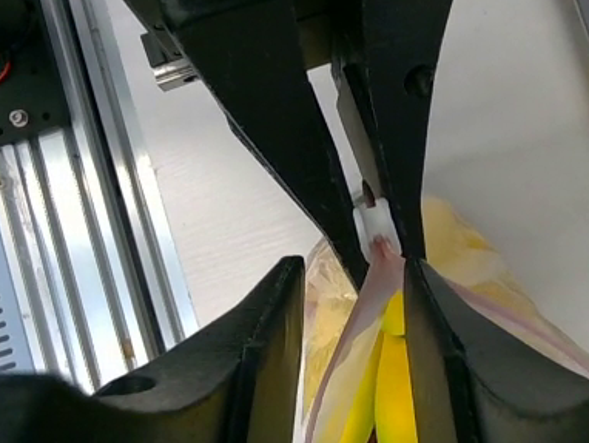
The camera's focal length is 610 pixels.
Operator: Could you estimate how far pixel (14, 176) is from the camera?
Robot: Roughly 51.4 centimetres from the viewpoint.
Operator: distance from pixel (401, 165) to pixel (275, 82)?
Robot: Roughly 4.4 centimetres.
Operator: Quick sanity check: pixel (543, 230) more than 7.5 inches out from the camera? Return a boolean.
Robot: True
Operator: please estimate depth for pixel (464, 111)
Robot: Somewhere near 47.0 centimetres.
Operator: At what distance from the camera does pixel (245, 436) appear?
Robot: 7.5 centimetres.
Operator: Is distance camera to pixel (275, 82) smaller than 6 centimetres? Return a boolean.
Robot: False
